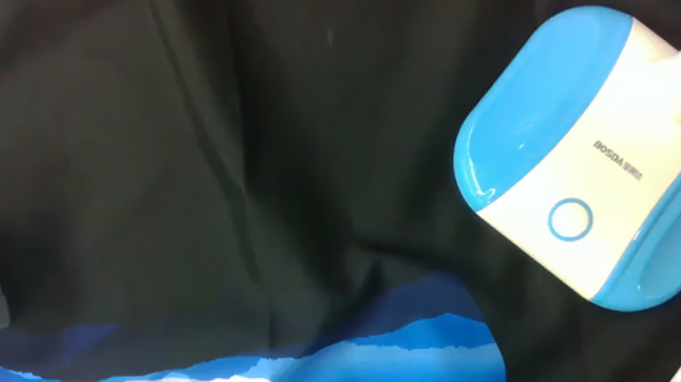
**Question:** For this image, determine the depth of the button.
**Answer:** It's 0.394 m away.

**Question:** For my lab report, what is the width of the button?
**Answer:** Just about 0.025 m.

